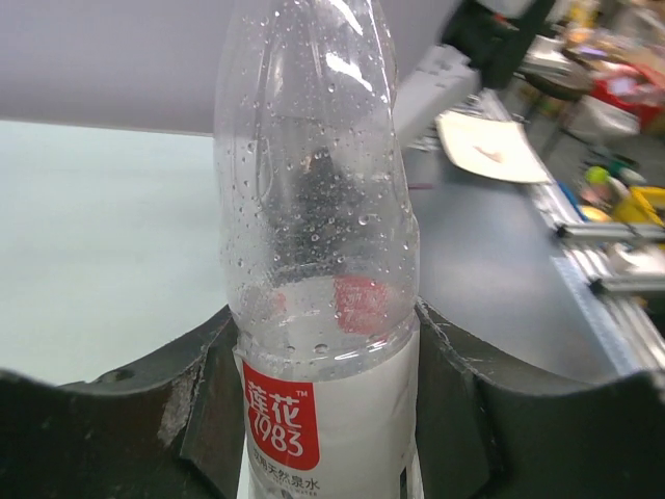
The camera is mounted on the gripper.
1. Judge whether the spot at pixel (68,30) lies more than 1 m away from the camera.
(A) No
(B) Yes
A
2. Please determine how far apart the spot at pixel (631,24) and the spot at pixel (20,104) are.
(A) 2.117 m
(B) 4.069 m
B
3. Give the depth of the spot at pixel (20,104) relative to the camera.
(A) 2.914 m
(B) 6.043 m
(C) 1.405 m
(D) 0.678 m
D
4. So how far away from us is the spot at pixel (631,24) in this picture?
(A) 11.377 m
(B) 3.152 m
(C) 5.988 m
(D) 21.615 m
B
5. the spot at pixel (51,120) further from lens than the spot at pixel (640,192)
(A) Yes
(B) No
B
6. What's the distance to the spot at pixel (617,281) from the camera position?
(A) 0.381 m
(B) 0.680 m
B
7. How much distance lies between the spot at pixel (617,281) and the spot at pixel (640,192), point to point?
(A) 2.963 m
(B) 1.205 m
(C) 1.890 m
C
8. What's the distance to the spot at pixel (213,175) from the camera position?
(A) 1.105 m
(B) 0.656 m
B
